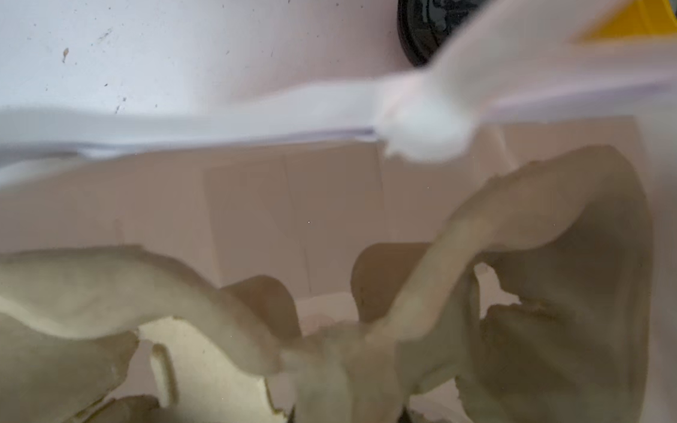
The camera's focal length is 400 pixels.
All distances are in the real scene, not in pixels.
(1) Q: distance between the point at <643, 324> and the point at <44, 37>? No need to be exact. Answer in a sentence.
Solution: The actual distance between the point at <643, 324> and the point at <44, 37> is close to 41 centimetres.
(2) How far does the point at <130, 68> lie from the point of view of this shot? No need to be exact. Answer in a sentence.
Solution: The depth of the point at <130, 68> is 31 centimetres.
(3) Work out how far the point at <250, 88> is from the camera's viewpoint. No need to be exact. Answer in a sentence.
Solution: Along the camera's viewing axis, the point at <250, 88> is 31 centimetres out.
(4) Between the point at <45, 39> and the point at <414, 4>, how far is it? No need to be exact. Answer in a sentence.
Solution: Taking depth into account, the point at <414, 4> and the point at <45, 39> are 29 centimetres apart.
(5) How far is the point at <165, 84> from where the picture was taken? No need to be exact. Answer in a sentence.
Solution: The camera sees the point at <165, 84> at a depth of 31 centimetres.
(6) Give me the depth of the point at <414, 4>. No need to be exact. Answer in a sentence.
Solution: The point at <414, 4> sits 26 centimetres from the camera.
